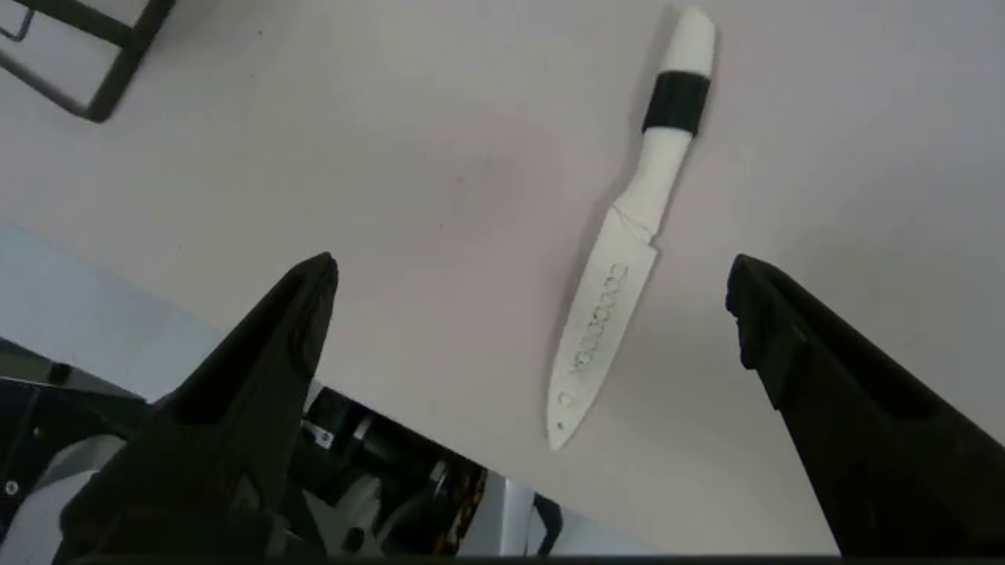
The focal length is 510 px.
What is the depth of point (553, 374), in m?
0.215
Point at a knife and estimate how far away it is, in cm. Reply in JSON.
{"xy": [616, 273], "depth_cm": 20.8}
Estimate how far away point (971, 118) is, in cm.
18.8
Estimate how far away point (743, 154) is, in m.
0.202
